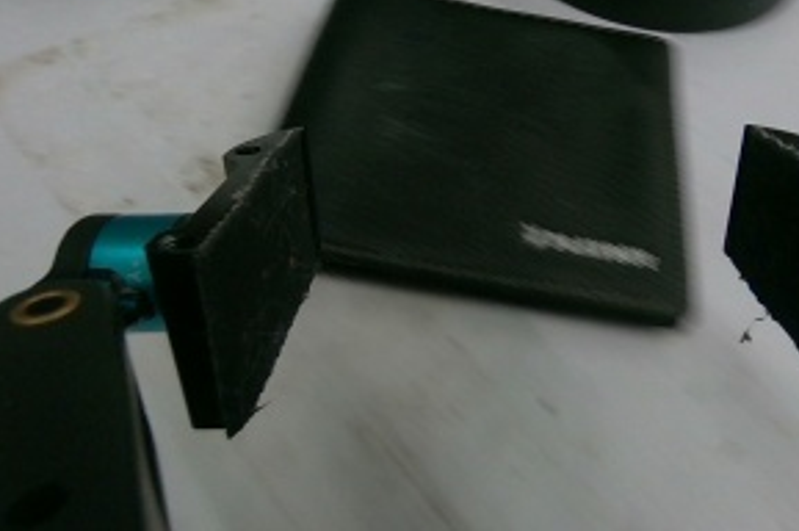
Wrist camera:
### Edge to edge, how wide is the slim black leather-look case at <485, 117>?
My estimate is 10.7 centimetres.

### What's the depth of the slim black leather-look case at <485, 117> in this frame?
Roughly 16.9 centimetres.

